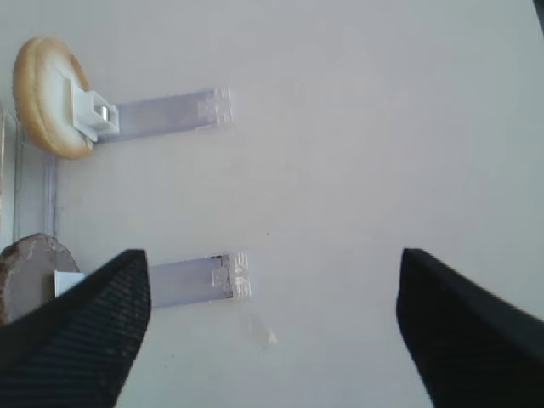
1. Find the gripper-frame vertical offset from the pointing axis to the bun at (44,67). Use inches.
up 1.6 inches
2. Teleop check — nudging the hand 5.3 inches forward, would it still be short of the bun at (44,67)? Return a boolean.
true
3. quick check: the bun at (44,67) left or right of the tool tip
left
